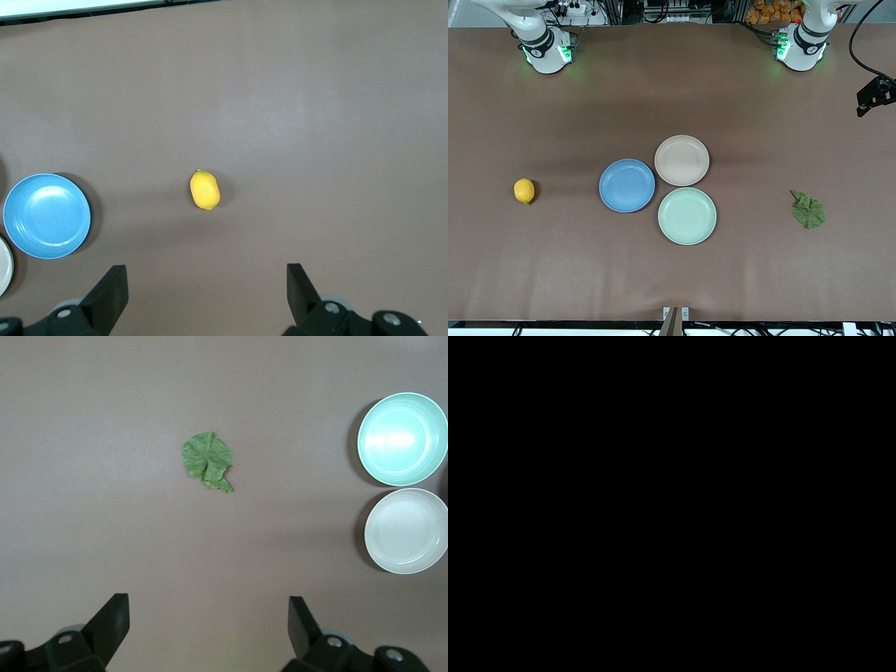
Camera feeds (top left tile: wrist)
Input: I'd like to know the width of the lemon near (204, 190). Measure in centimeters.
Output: Approximately 5.9 centimeters.
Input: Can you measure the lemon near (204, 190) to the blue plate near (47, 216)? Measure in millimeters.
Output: Approximately 378 millimeters.
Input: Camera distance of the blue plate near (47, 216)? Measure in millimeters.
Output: Approximately 622 millimeters.
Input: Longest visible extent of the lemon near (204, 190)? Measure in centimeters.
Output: Approximately 9.2 centimeters.
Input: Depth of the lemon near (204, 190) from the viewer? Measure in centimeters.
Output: Approximately 57.3 centimeters.
